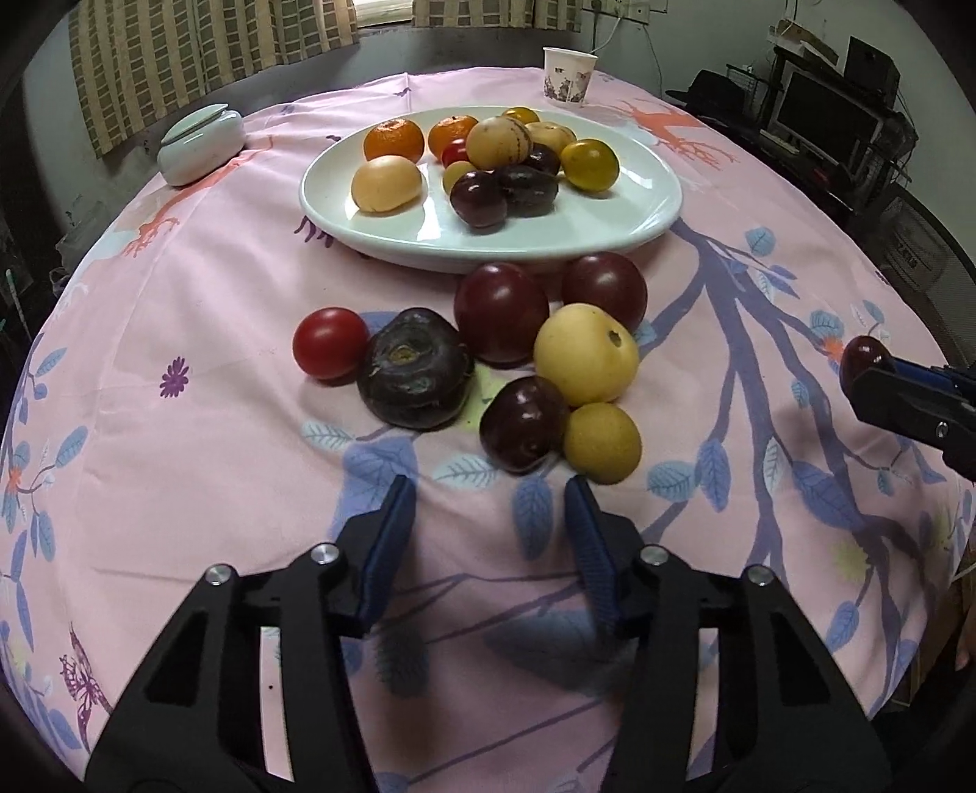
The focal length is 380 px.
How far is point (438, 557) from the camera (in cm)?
11.2
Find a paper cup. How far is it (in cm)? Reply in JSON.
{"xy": [577, 75], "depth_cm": 34.5}
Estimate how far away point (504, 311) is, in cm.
13.8
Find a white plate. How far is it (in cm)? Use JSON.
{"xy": [638, 191], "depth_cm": 22.8}
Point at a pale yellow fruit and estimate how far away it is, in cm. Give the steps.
Position in the image: (584, 351)
Endpoints: (548, 320), (623, 391)
Size in pixels = √((623 − 548)² + (391 − 320)²) = 103 px
True size ≈ 3.6 cm
Distance from the camera = focal length × true size ÷ size in pixels = 380 × 3.6 ÷ 103 = 13.3 cm
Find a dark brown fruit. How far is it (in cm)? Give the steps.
Position in the image: (523, 425)
Endpoints: (485, 452), (562, 397)
Size in pixels = √((562 − 485)² + (452 − 397)²) = 95 px
True size ≈ 3.0 cm
Distance from the camera = focal length × true size ÷ size in pixels = 380 × 3.0 ÷ 95 = 12.0 cm
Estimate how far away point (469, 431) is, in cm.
13.9
